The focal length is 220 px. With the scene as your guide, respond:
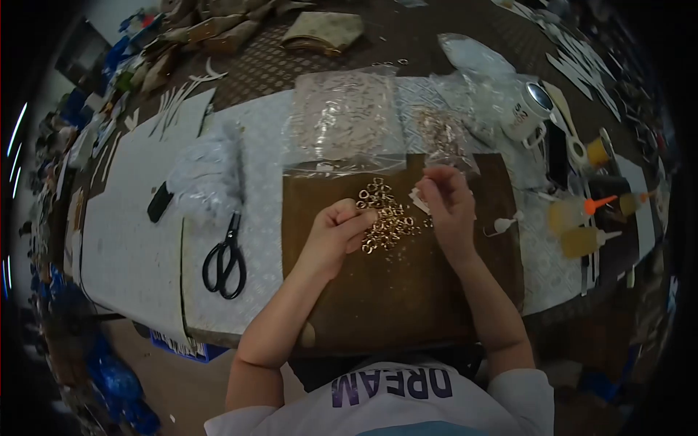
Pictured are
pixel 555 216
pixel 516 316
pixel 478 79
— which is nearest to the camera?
pixel 516 316

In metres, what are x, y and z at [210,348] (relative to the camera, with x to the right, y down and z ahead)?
(-0.649, 0.599, 0.830)

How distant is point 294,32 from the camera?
17.77 inches

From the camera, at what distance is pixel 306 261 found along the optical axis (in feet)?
0.919

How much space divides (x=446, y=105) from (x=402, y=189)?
25.0cm

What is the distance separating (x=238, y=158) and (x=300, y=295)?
1.067ft

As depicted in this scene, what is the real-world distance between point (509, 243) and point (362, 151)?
1.080 ft

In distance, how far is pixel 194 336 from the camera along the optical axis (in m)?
0.372

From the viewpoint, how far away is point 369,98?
1.376 feet

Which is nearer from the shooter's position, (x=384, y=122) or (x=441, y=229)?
(x=441, y=229)

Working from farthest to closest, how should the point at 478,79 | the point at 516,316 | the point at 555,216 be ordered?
1. the point at 478,79
2. the point at 555,216
3. the point at 516,316

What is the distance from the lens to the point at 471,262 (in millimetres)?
261

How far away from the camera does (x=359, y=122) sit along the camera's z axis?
405 mm

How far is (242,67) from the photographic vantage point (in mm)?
511

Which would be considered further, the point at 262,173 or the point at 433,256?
the point at 262,173

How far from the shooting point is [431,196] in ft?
0.872

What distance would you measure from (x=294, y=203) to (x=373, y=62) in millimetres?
423

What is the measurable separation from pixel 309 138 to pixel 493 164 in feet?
1.247

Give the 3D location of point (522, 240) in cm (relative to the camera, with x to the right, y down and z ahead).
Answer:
(36.6, 3.1, 35.1)

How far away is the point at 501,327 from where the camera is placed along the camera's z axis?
26.2cm

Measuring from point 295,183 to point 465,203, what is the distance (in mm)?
286

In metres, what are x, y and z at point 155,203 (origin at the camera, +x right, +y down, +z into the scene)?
(-0.480, -0.055, 0.421)
